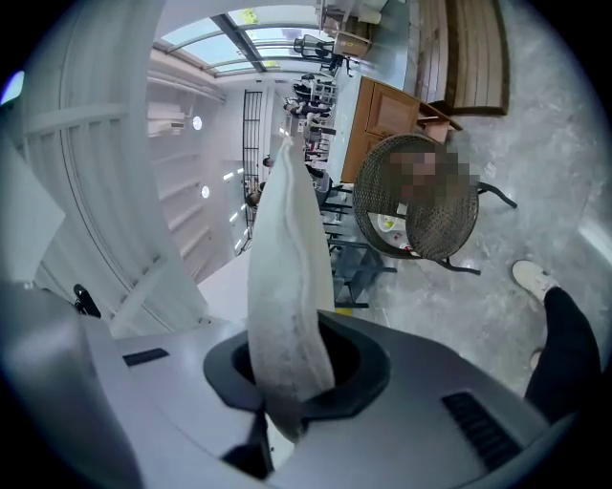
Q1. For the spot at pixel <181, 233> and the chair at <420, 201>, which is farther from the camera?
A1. the spot at pixel <181, 233>

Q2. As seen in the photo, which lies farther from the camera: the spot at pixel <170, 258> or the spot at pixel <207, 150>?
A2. the spot at pixel <207, 150>

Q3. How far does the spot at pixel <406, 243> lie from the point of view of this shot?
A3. 1.05 m

